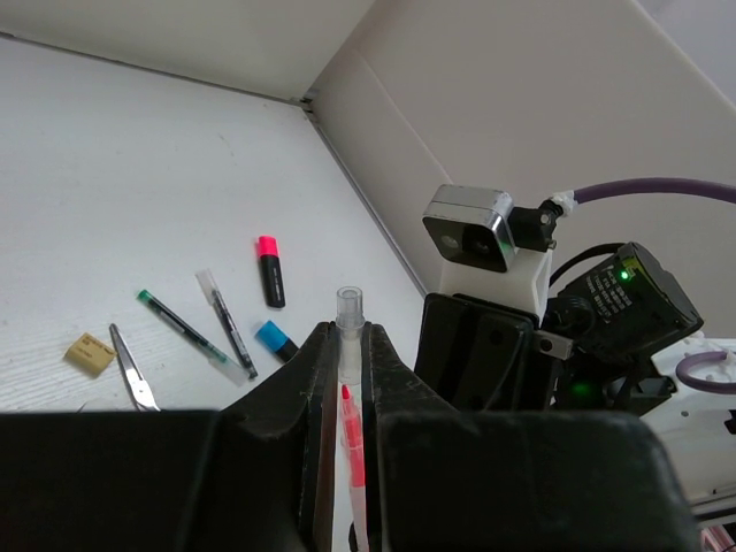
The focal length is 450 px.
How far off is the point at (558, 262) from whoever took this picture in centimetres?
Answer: 76.7 centimeters
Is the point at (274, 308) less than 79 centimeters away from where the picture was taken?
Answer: yes
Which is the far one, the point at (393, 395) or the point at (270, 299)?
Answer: the point at (270, 299)
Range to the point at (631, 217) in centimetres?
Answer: 69.7 centimeters
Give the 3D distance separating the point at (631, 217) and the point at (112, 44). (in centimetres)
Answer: 80.9 centimeters
